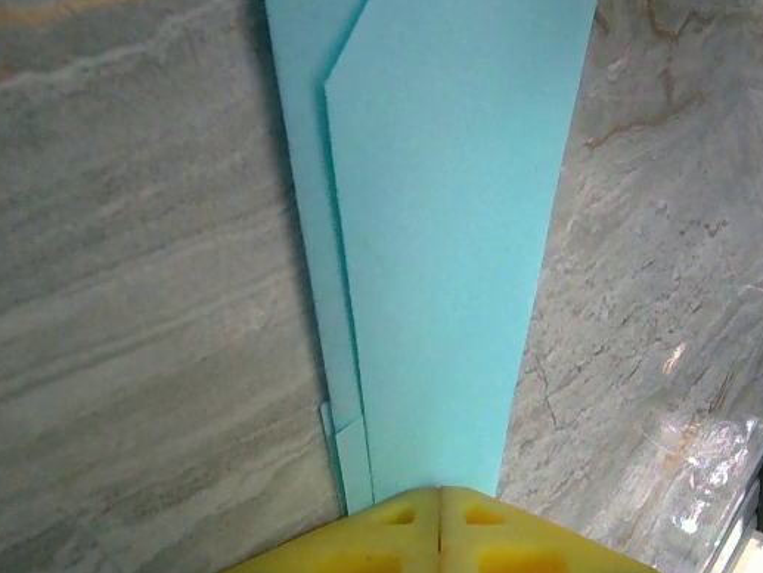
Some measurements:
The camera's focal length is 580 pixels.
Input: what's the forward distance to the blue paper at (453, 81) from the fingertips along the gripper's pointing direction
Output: I'd say 12 mm.
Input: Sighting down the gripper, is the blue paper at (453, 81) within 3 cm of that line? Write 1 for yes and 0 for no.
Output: 0
